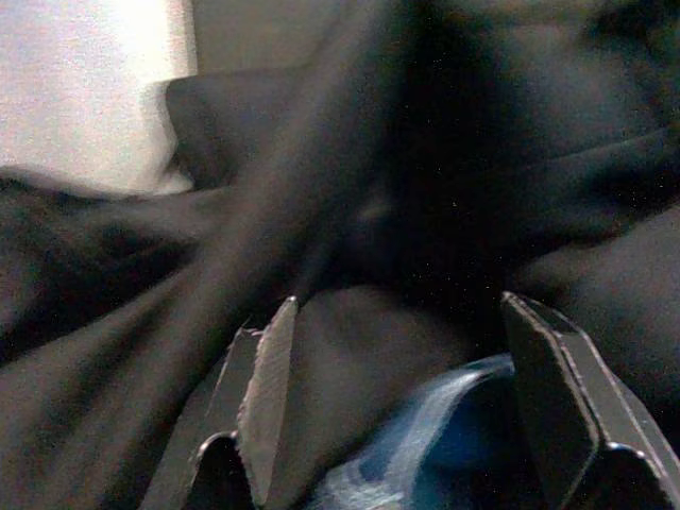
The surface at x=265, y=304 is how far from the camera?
Roughly 9.5 cm.

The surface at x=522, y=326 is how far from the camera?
Roughly 9.1 cm.

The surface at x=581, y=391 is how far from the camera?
Roughly 7.4 cm.

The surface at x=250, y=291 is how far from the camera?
Roughly 9.9 cm.

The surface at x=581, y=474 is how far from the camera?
Roughly 6.8 cm.

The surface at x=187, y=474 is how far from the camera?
Roughly 6.1 cm.

